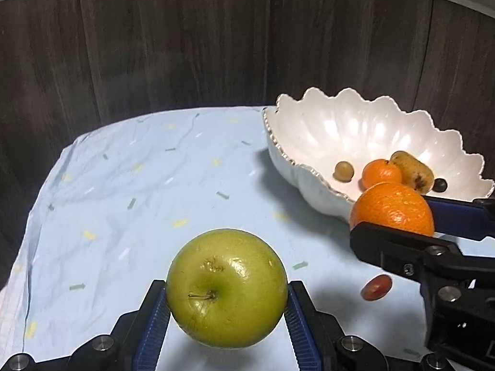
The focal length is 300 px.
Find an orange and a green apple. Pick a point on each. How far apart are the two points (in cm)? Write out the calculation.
Orange: pixel (394, 205), depth ≈ 12.2 cm
Green apple: pixel (226, 281), depth ≈ 9.8 cm
Gap in the image plane ≈ 8.3 cm
Depth gap = 12.2 - 9.8 = 2.4 cm
Total distance = √(gap in the image plane² + depth gap²) = √(8.3² + 2.4²) = 8.6 cm
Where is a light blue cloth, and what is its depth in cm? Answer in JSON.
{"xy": [135, 188], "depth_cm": 32.2}
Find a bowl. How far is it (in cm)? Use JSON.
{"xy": [316, 131], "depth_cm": 38.7}
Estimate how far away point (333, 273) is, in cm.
23.9
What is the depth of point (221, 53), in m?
0.58
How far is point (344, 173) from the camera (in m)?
0.31
